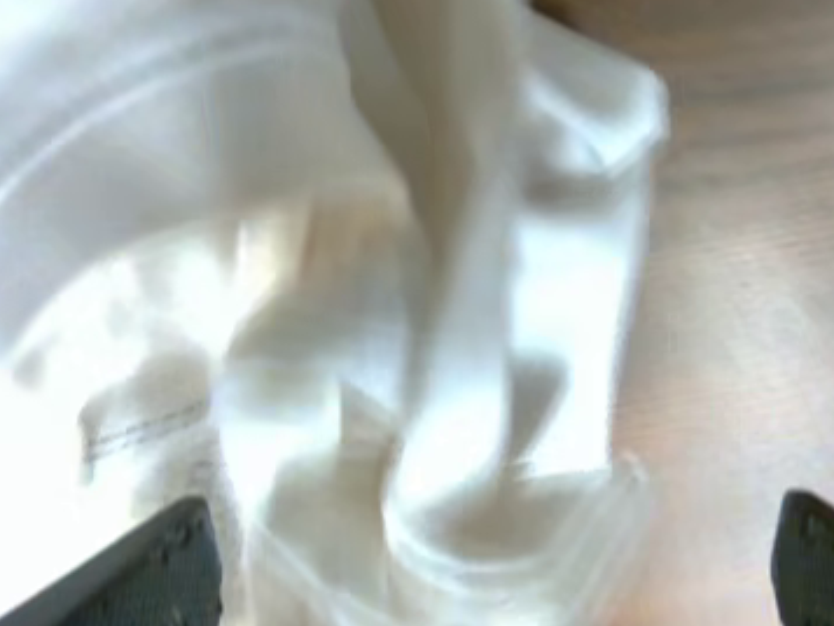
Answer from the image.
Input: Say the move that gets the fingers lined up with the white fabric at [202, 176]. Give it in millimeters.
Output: The offset is 57 mm left and 24 mm up.
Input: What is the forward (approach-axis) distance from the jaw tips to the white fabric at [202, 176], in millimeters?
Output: The white fabric at [202, 176]: 68 mm.
